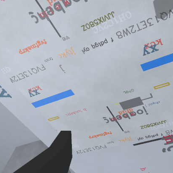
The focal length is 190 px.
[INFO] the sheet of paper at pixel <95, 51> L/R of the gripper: left
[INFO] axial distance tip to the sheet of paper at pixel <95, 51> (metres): 0.094
